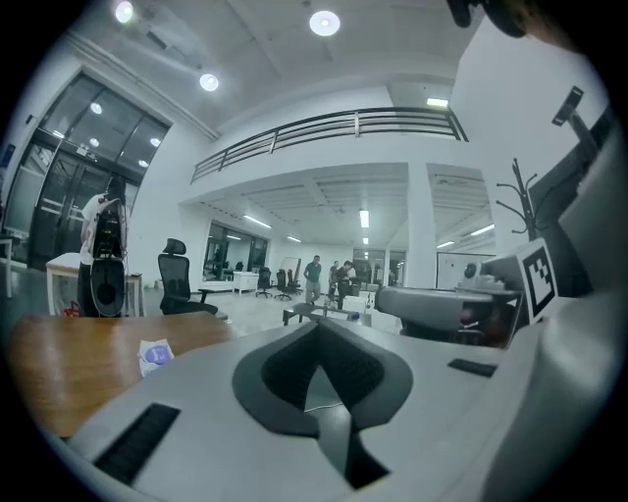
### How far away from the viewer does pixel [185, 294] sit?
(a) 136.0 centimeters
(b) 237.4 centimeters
(a)

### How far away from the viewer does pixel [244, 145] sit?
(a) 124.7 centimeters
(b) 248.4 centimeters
(b)

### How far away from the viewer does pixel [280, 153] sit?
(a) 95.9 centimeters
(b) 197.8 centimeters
(b)

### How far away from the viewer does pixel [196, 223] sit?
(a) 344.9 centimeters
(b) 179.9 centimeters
(a)

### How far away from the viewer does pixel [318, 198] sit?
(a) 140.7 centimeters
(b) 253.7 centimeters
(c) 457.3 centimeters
(b)

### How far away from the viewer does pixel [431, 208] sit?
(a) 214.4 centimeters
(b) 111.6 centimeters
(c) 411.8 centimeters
(b)

